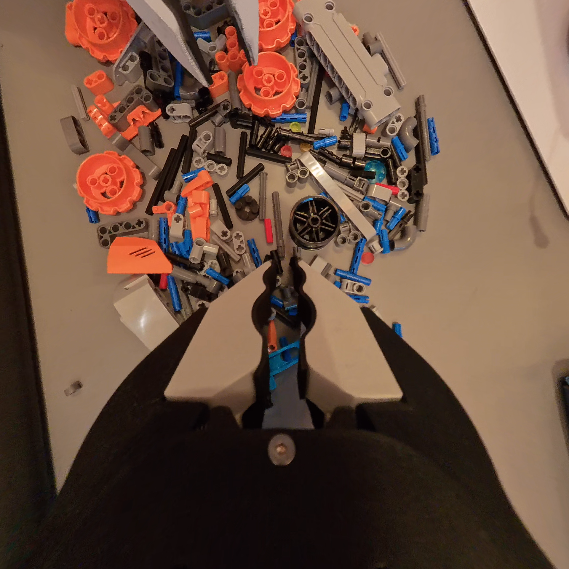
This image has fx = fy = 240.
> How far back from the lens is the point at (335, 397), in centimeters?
6.6 cm
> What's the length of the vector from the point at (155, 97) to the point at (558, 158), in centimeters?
26.6 cm
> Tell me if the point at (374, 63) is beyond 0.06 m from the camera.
yes
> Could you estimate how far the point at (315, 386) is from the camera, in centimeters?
7.1 cm
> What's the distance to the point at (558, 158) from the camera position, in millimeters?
158 mm
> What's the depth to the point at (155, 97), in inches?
6.0 in
